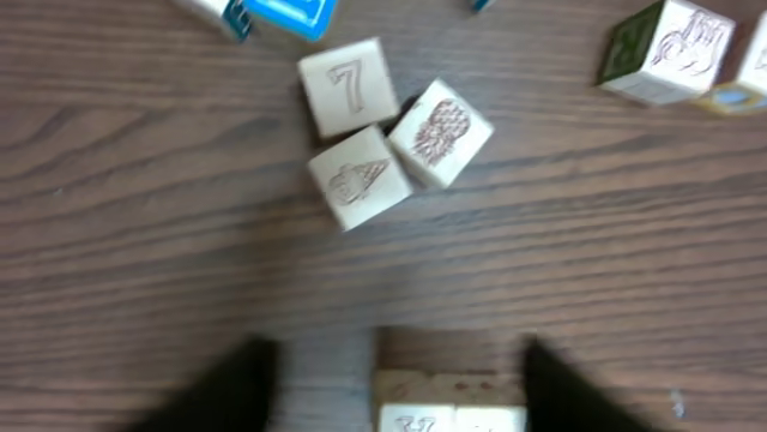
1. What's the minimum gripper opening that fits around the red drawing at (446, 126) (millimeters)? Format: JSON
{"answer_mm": 14}
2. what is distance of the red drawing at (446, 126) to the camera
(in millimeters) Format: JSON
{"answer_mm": 148}
